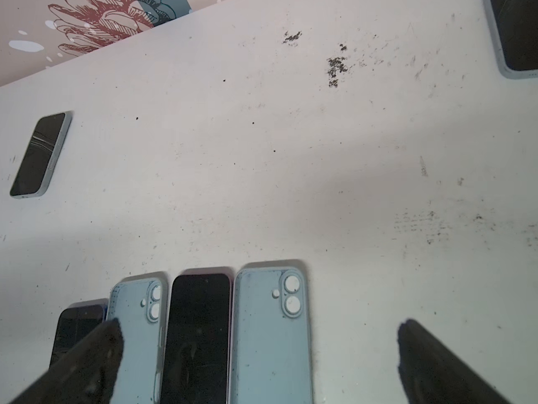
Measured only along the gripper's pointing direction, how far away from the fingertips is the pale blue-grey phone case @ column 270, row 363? 95 mm
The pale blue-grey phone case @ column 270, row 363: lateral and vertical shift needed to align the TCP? 12 mm right / 176 mm down
